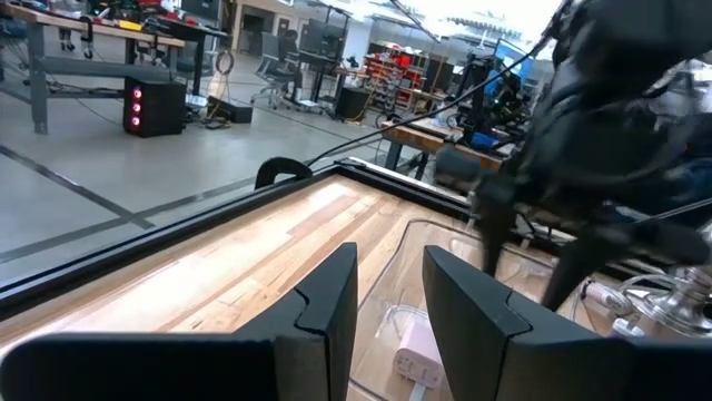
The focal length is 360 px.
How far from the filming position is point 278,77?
4.834 m

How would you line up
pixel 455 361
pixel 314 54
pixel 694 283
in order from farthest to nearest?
pixel 314 54 > pixel 694 283 > pixel 455 361

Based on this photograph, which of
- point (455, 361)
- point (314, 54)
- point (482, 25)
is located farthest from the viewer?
point (314, 54)

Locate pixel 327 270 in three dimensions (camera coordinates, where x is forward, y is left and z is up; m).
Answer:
(0.086, 0.007, -0.016)

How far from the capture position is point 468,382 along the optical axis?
0.244 ft

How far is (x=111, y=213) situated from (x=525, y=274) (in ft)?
7.630

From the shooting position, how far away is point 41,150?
8.594 feet

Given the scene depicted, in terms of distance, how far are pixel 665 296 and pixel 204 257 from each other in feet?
2.113

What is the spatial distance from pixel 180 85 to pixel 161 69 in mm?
266

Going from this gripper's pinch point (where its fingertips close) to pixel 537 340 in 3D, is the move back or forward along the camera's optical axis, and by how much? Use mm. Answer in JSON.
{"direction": "back", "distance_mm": 54}

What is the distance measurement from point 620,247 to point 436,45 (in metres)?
4.720

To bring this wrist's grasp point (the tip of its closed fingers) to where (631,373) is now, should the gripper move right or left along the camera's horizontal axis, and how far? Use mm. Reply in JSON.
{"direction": "right", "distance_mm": 17}

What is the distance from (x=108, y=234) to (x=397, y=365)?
6.977 ft

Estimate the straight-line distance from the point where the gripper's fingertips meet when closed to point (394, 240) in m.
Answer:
0.472

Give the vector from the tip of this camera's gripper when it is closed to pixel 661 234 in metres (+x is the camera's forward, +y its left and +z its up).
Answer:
(0.110, -0.176, 0.001)

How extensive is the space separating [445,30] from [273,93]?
2365 mm

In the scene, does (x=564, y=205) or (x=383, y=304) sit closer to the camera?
(x=564, y=205)

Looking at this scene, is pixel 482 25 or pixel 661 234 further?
pixel 482 25

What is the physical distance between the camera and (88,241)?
1838 mm

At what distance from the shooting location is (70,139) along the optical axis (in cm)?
294.3

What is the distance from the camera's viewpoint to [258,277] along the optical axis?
39.6 cm

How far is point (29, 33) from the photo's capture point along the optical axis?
2742mm

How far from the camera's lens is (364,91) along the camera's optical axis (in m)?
4.747

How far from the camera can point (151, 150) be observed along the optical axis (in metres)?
3.182

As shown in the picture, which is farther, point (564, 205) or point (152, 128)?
point (152, 128)

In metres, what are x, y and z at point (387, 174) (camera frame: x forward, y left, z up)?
(0.881, -0.071, 0.073)

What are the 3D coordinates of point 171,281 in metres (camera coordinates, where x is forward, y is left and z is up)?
(0.354, 0.184, -0.076)
